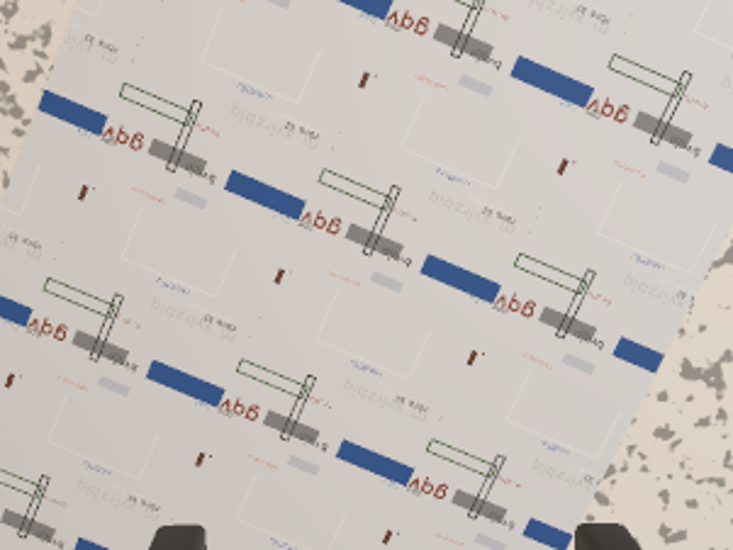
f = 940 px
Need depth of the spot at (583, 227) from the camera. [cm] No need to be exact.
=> Looks like 29 cm.
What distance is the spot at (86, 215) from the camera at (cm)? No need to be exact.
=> The depth is 29 cm.
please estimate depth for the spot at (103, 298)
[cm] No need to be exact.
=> 30 cm.
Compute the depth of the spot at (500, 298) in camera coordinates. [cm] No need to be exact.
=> Maybe 30 cm.
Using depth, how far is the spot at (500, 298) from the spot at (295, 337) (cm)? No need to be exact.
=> Close to 7 cm.
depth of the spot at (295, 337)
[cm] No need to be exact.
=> Somewhere near 30 cm.
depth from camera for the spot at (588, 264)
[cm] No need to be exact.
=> Estimated at 30 cm.
